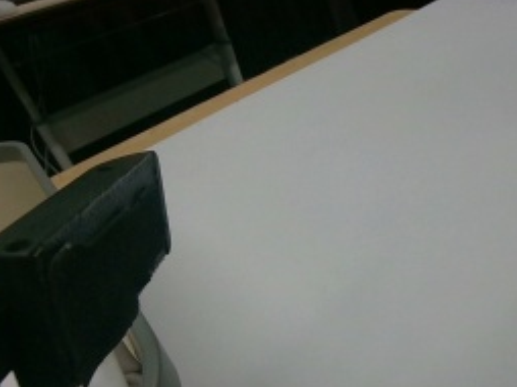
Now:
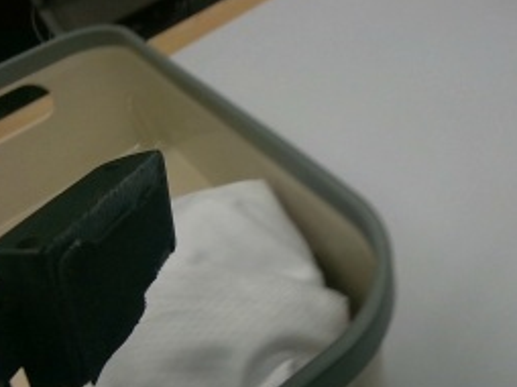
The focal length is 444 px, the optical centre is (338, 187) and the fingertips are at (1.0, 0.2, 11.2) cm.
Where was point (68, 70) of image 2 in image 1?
out of view
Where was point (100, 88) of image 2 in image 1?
[2, 204]
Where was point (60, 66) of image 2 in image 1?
out of view
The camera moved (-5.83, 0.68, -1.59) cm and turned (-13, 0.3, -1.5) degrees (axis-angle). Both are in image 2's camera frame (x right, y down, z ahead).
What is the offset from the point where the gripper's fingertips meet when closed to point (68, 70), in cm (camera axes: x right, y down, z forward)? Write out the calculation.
Same point in image 1: out of view, so can't triangulate
Estimated depth ≈ 27.1 cm
Right of the camera ≈ -16.7 cm
Down from the camera ≈ -7.3 cm
From the fingertips = (right, down, depth) - fingertips = (-16.7, -7.3, 27.1) - (1.0, 0.2, 11.2) = (-17.7, -7.5, 15.9) cm
Would closing now pinch that exact spot? no
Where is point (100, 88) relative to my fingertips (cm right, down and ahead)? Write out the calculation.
Same point in image 1: (2, 204)
Lens distortion: small
Corrected for the turn = (2, 204) rotated by (13, -0.3, 1.5) degrees = (-7, 93)
Disparity in x = -7 - 100 = -107 px
Pixels from centre = -7 - 338 = -345 px
Depth = (focal length × move right - pixels from centre × move ahead) / disparity = (444 × (-5.83) - (-345) × (-1.59)) / (-107) = (-2588.52 - 548.55) / (-107) = -3137.07 / (-107) = 29.3 cm
Right of the camera = (x - centre x) × depth / focal length = (100 - 338) × 29.3 / 444 = -15.7 cm
Down from the camera = (y - centre y) × depth / focal length = (88 - 187) × 29.3 / 444 = -6.5 cm
From the fingertips = (right, down, depth) - fingertips = (-15.7, -6.5, 29.3) - (1.0, 0.2, 11.2) = (-16.7, -6.7, 18.1) cm
Would closing now pinch that exact spot? no
